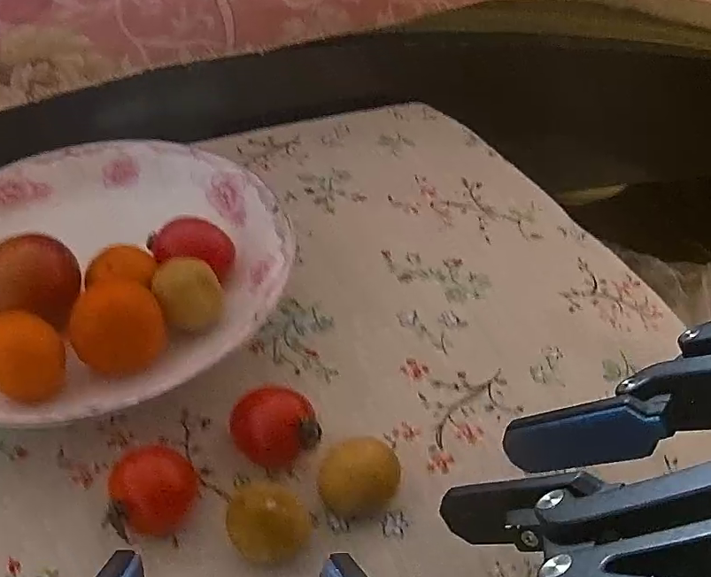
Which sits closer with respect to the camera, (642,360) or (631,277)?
(642,360)

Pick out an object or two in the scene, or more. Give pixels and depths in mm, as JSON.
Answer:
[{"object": "floral-cloth table", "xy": [459, 278], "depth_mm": 310}, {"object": "large reddish fruit", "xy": [30, 278], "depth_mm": 233}]

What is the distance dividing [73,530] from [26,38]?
10.25 inches

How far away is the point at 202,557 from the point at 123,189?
198mm

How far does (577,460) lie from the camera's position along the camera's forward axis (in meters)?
0.187

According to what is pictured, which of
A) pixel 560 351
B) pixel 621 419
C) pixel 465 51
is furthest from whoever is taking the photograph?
pixel 465 51

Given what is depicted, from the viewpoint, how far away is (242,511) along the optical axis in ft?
0.615

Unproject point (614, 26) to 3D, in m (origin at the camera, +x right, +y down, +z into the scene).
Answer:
(0.225, -0.228, 0.505)

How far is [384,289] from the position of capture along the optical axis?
29.9 cm

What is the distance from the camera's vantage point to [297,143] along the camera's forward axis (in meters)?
0.392

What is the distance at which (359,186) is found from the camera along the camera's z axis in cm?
36.0

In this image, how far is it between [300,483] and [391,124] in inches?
10.40

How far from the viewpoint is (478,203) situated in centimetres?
36.0

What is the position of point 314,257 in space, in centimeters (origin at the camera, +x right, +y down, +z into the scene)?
(-1.9, -1.4, 31.4)

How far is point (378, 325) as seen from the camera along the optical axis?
28.2cm

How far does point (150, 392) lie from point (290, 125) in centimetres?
24.3

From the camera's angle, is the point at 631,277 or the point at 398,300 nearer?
the point at 398,300

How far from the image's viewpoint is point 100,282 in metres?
0.231
